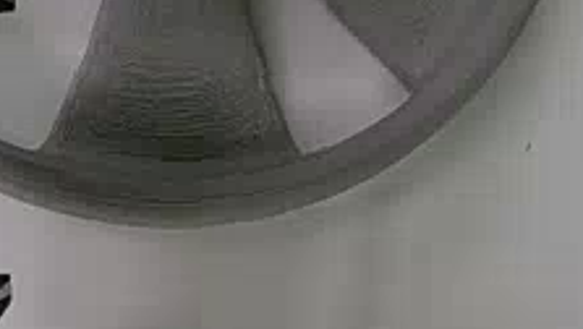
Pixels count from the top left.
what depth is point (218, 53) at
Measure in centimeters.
approximately 20.2 cm
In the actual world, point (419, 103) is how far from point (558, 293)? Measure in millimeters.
approximately 102 mm
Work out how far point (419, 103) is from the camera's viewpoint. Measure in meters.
approximately 0.192 m
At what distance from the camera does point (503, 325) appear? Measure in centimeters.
approximately 22.6 cm
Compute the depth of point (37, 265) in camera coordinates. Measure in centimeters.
approximately 21.0 cm
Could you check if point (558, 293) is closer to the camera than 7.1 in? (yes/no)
no
